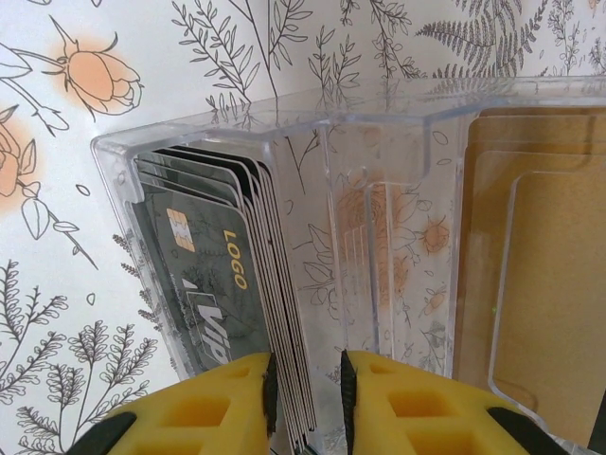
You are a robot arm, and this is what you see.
camera range to the spot at (299,362) ... 9.8 cm
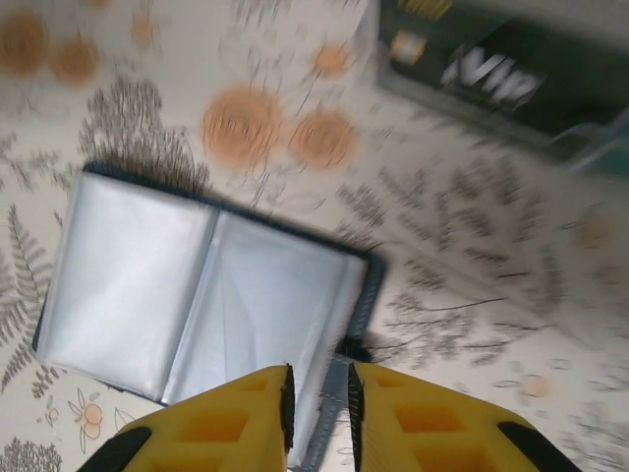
camera range to the spot at (81,228) ... 19.0 cm
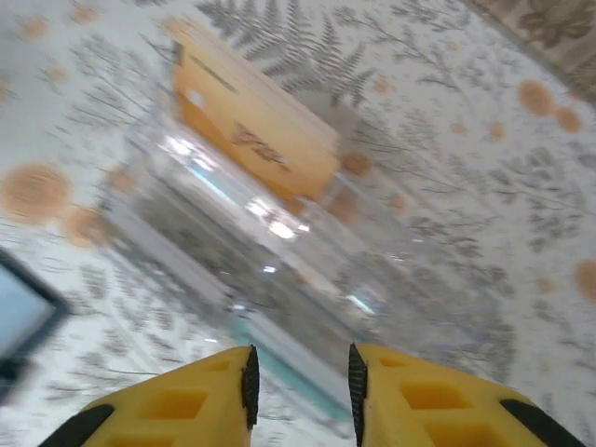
camera range to the spot at (332,427) ... 24.0 cm
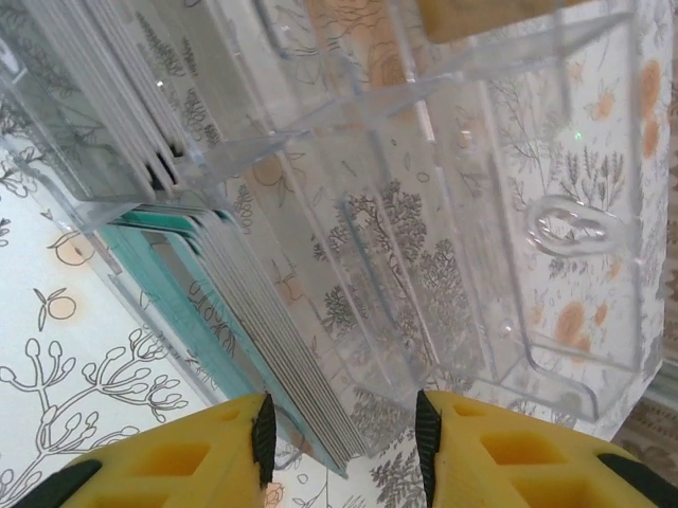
camera range to the spot at (397,332) ... 20.1 cm
